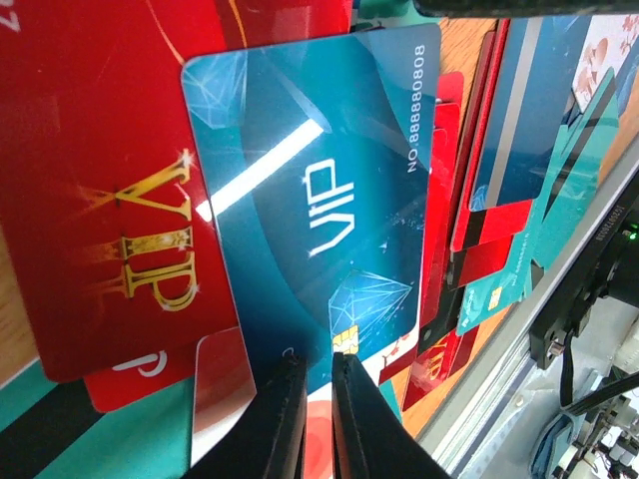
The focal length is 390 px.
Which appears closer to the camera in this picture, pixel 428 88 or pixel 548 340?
pixel 428 88

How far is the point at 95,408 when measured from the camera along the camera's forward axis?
0.070m

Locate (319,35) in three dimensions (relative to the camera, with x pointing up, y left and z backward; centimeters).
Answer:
(3.4, 0.0, -6.5)

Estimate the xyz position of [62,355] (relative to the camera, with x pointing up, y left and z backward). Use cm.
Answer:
(-1.9, 4.0, -6.2)

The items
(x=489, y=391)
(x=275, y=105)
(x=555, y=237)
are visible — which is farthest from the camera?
(x=489, y=391)

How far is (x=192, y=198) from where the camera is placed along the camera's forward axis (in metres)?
0.063

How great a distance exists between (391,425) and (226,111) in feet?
0.182

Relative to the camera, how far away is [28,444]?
0.213ft

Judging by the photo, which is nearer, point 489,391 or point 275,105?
point 275,105

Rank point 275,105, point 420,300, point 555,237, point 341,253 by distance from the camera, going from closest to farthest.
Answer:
point 275,105 < point 341,253 < point 420,300 < point 555,237

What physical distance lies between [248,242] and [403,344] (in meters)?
0.076

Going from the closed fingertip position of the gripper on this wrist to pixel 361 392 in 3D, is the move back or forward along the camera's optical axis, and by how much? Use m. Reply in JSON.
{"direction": "back", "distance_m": 0.023}

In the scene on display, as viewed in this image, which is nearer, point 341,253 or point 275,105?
point 275,105

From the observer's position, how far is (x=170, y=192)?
6.1 centimetres

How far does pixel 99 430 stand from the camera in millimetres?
73

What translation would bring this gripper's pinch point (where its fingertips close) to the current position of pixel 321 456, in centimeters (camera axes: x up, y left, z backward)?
(-3.7, -0.1, -3.0)

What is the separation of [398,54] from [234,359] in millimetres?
71

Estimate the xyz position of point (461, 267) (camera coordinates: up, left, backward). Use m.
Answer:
(-0.012, -0.054, -0.144)

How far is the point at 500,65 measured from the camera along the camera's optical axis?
11.2 cm

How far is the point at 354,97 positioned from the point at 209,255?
0.040 meters

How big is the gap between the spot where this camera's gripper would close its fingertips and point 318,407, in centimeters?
2.1

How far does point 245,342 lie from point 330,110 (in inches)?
2.00

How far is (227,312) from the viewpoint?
0.254 feet

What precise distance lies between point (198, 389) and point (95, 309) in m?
0.031

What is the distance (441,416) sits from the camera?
0.700 feet

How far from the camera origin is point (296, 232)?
0.079 metres

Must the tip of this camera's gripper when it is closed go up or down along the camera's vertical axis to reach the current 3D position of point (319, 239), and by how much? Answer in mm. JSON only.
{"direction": "up", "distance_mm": 33}
